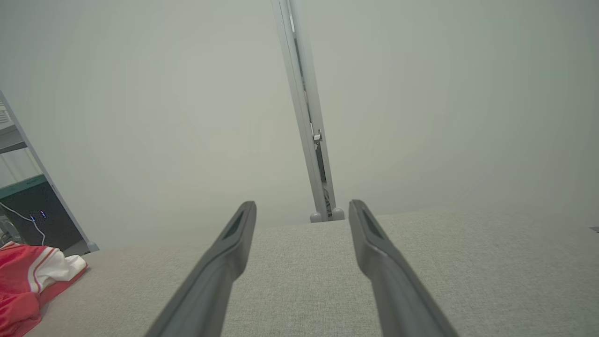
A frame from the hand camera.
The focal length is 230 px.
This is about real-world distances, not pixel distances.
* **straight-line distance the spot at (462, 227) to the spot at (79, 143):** 110 cm.
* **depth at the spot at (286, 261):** 35 cm.
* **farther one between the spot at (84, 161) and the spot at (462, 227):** The spot at (84, 161).
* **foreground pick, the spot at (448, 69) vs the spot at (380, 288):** The spot at (380, 288).
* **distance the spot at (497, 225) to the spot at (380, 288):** 39 cm.
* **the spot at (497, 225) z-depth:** 34 cm.
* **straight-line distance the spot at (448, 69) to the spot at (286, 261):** 60 cm.
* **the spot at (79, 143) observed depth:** 75 cm.
